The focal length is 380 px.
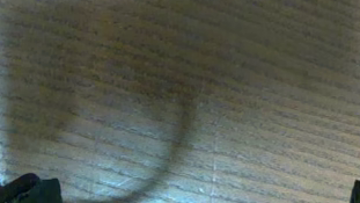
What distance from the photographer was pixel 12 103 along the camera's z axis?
118mm

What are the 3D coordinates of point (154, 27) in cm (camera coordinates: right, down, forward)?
(-0.8, -2.4, 11.9)

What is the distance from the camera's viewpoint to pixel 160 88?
0.123 meters

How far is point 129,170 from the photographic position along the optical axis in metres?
0.127

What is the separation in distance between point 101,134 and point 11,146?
0.027 metres

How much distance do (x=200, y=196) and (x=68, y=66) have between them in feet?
0.200

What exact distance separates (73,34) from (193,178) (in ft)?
0.201

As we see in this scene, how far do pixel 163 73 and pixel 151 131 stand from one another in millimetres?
19

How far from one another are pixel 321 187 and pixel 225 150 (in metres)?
0.040

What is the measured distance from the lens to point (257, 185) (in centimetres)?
13.3

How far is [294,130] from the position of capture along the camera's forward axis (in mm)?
131

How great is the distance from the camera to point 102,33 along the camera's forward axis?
0.385ft

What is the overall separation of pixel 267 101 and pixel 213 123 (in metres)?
0.020

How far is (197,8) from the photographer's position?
4.70 inches

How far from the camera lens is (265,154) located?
0.432 feet

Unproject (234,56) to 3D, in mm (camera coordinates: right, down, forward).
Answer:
(18, -15, 124)

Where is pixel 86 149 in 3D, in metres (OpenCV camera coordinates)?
(-0.029, 0.015, 0.124)

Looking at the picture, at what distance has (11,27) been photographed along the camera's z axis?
11.4 cm
